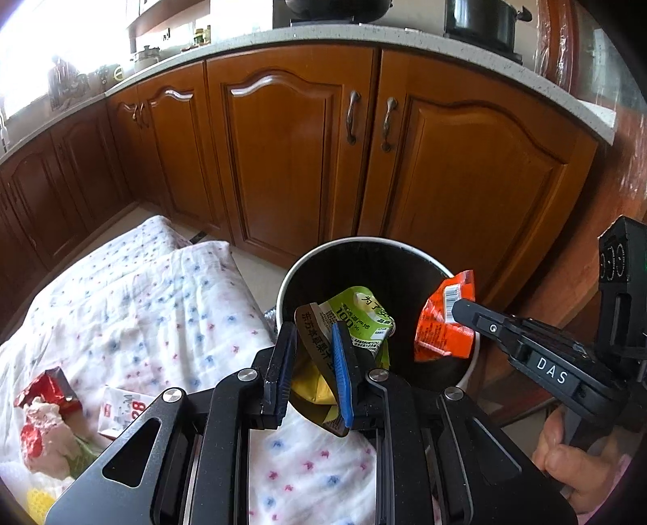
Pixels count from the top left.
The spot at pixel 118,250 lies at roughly 38.5 cm from the camera.
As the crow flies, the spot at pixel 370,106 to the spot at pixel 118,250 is 55.8 cm.
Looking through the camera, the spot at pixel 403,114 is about 36.9 cm away.
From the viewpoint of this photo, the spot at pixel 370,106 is 38.5 cm away.
